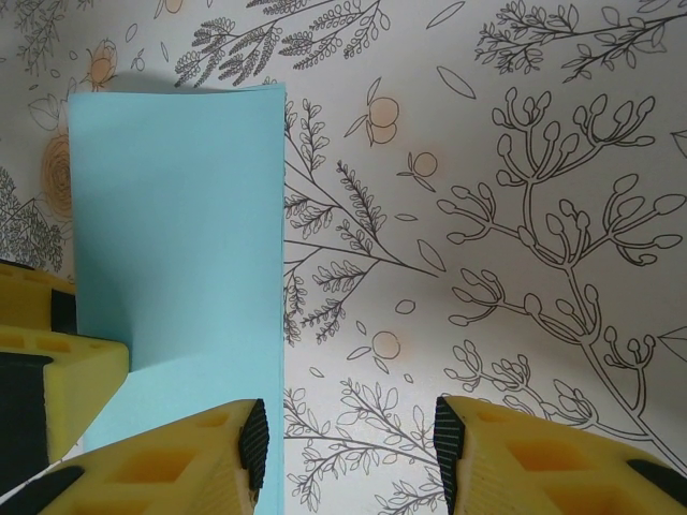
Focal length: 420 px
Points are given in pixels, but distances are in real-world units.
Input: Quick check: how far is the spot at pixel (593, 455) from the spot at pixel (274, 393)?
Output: 108 mm
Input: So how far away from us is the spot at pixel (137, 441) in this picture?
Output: 71 mm
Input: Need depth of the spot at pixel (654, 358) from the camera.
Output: 98 mm
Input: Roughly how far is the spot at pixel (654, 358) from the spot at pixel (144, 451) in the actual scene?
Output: 110 mm
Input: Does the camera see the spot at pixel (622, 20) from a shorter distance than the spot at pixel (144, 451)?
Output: No
